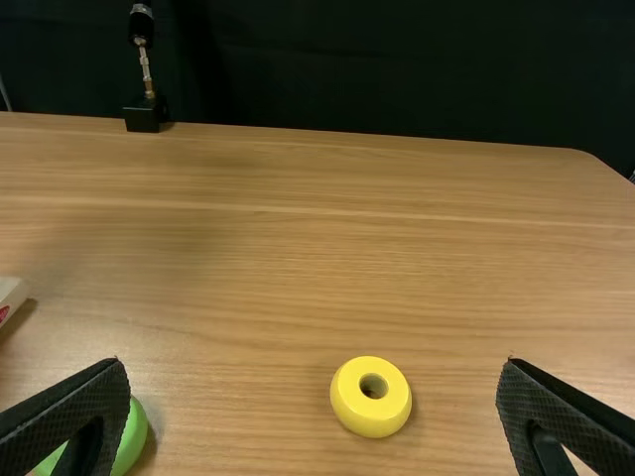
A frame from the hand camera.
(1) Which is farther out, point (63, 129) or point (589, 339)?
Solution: point (63, 129)
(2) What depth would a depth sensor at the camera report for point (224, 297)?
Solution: about 0.308 m
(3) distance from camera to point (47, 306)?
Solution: about 0.286 m
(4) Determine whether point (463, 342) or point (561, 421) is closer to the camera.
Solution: point (561, 421)
